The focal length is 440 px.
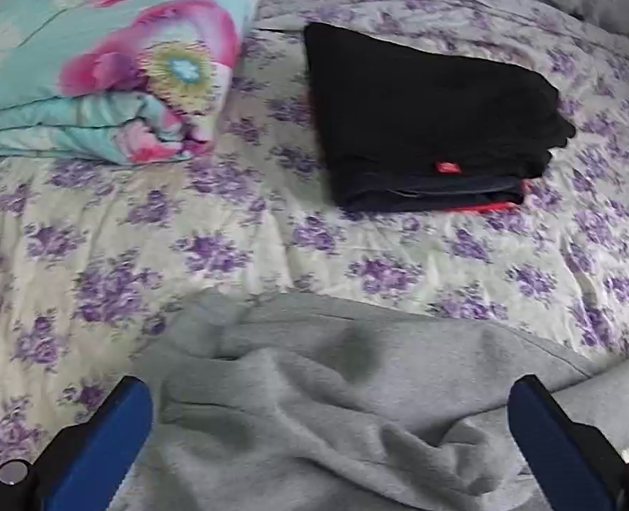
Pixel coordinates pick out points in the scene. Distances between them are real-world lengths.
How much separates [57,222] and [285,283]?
225mm

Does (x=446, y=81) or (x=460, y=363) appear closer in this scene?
(x=460, y=363)

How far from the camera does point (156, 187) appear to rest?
401mm

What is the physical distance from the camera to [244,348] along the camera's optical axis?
0.974 feet

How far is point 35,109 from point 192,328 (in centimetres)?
30.3

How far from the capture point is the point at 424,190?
42.0cm

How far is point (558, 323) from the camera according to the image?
1.262ft

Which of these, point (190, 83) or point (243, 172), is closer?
point (190, 83)

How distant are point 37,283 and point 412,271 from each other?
0.340 m

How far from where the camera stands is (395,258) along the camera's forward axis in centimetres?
40.7

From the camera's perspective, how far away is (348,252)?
40.5 centimetres

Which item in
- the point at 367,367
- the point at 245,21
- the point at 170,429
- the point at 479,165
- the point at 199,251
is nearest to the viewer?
the point at 170,429

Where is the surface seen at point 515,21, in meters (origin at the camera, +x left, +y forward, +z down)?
(-0.339, 0.612, -0.402)

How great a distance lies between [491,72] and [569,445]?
47.6 centimetres

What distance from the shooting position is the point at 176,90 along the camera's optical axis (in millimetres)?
373

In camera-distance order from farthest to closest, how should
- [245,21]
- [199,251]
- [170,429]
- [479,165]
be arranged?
[245,21]
[479,165]
[199,251]
[170,429]

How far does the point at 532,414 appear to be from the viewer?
94mm

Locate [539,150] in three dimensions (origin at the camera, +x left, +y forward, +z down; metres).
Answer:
(-0.238, 0.410, -0.112)

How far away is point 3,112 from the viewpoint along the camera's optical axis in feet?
1.212

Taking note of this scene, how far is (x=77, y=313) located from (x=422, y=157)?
13.13 inches

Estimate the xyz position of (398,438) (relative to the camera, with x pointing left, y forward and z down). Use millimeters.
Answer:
(-56, 274, 124)

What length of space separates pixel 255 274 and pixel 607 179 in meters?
0.560

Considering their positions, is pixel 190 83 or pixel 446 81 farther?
pixel 446 81
